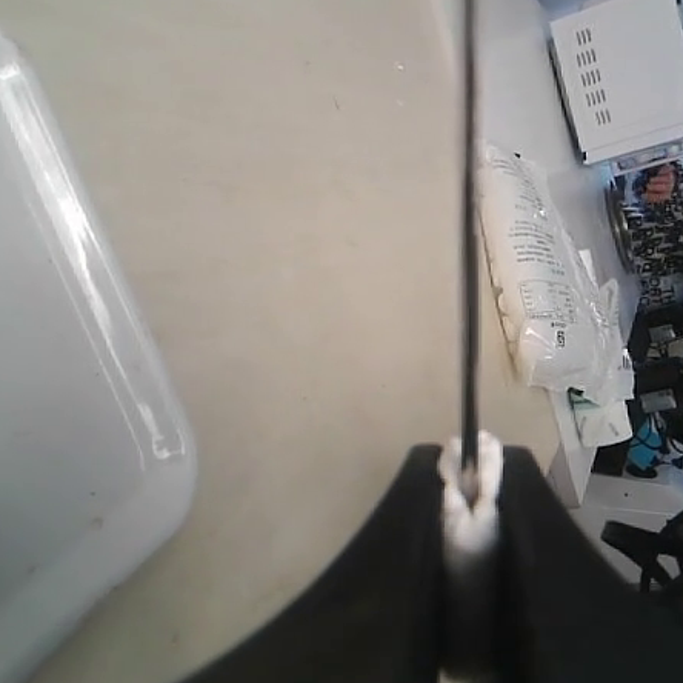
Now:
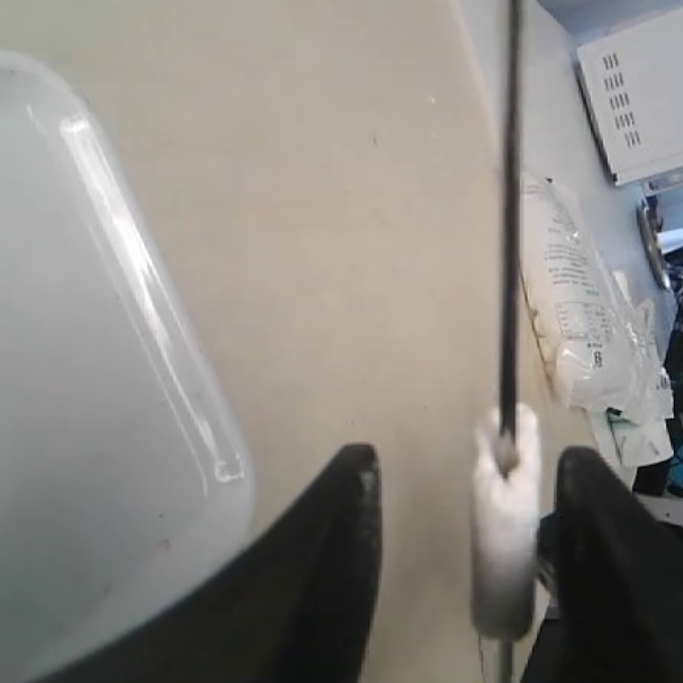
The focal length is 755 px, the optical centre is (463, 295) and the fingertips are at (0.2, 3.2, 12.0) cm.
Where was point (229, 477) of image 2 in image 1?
[168, 453]
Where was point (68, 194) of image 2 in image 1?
out of view
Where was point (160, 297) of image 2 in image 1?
[98, 263]
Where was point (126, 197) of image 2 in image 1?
[62, 154]
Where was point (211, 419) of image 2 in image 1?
[149, 391]
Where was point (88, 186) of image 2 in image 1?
[17, 138]
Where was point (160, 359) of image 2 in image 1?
[96, 327]
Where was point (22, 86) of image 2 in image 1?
out of view
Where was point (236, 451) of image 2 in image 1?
[176, 425]
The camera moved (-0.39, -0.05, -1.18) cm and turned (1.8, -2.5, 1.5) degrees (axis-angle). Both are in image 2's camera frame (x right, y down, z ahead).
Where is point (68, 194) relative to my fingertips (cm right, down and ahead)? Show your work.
Same point in image 1: out of view, so can't triangulate
Estimated depth ≈ 27.3 cm
Right of the camera ≈ -14.1 cm
Down from the camera ≈ -3.6 cm
From the fingertips = (right, down, depth) - fingertips = (-14.1, -3.6, 27.3) - (0.2, 3.2, 12.0) = (-14.3, -6.8, 15.3) cm
Would closing now pinch that exact spot? no
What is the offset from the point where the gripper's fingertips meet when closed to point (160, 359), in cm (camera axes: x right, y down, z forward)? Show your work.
Same point in image 1: (96, 327)
Lens distortion: small
With the camera's turn undone = (96, 327) rotated by (-1.8, 2.5, -1.5) degrees = (136, 359)
Shift in x = 136 - 160 = -24 px
Pixels from centre = 136 - 463 = -327 px
Depth = (focal length · move right - pixels from centre · move ahead) / shift = (755 · (-0.39) - (-327) · (-1.18)) / (-24) = (-294.45 - 385.86) / (-24) = -680.31 / (-24) = 28.3 cm
Right of the camera ≈ -11.2 cm
Down from the camera ≈ 2.4 cm
From the fingertips = (right, down, depth) - fingertips = (-11.2, 2.4, 28.3) - (0.2, 3.2, 12.0) = (-11.4, -0.8, 16.3) cm
Would closing now pinch that exact spot? no
